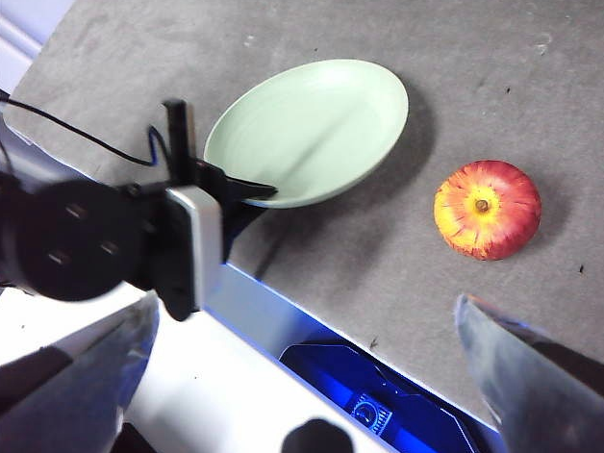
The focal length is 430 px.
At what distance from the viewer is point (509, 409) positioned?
0.105 m

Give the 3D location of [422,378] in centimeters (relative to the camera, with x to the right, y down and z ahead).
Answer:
(9.2, 11.6, 33.1)

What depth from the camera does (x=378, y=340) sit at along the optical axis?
0.355 metres

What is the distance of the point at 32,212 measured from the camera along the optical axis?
8.48 inches

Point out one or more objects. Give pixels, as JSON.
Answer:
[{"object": "black cable", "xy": [83, 134]}]

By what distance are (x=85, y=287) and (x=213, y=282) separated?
0.073 metres

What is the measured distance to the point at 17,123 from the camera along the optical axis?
732mm

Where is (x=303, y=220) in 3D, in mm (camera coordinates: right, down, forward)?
(1, -6, 425)

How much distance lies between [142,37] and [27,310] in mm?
416

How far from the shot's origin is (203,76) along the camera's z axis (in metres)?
0.566

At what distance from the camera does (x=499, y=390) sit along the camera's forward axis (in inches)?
4.30

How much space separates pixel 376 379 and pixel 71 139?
0.769m

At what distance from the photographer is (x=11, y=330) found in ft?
1.811

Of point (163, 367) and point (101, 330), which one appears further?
point (163, 367)

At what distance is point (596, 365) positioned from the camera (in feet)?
0.297

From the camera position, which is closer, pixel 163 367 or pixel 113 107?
pixel 163 367

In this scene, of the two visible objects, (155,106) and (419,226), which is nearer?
(419,226)

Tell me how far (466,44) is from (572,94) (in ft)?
0.360
